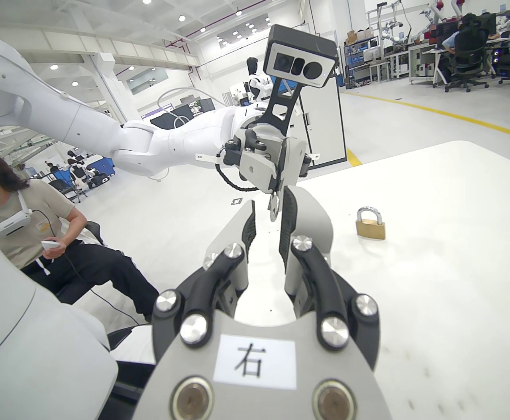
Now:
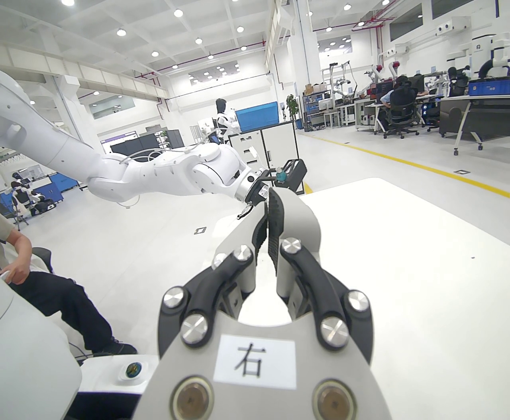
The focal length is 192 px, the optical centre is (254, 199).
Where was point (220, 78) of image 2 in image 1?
[250, 36]
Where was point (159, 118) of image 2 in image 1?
[192, 88]
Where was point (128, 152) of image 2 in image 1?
[166, 125]
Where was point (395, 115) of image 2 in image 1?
[461, 63]
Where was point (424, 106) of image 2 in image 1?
[496, 52]
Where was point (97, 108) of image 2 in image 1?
[134, 83]
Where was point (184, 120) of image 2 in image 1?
[216, 87]
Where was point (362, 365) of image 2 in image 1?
on the gripper
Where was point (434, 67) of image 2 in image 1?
[503, 6]
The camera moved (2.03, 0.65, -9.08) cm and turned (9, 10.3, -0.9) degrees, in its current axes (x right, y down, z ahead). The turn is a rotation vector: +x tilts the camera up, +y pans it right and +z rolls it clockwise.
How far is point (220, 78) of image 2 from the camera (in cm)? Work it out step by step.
Match in image 1: (250, 36)
Lens distortion: too large to triangulate
Depth by eye ~ 649.5 cm
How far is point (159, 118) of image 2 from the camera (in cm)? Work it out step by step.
Match in image 1: (192, 88)
Lens distortion: small
With the camera's turn undone = (192, 88) rotated by (-9, -10.3, 0.9) degrees = (159, 118)
Shift in x = 159 - 159 = 0 px, too small to triangulate
Depth by eye ~ 659.4 cm
